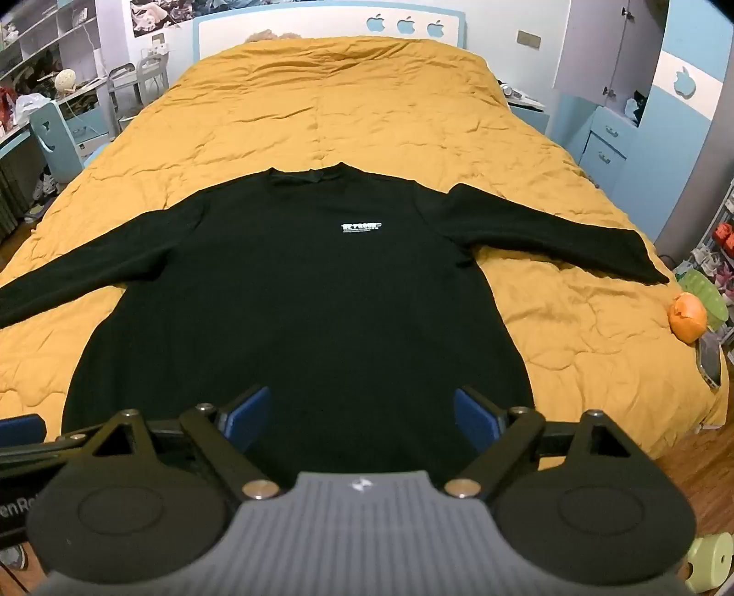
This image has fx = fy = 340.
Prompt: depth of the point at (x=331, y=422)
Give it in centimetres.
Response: 32.5 centimetres

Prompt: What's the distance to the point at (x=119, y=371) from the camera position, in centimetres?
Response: 33.8 centimetres

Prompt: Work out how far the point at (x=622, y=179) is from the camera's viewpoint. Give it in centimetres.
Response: 143.0 centimetres

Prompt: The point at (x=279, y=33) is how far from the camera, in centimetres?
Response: 152.1 centimetres

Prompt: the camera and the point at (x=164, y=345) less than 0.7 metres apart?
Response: yes

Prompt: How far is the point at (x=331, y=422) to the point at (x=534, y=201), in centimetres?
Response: 62.2 centimetres

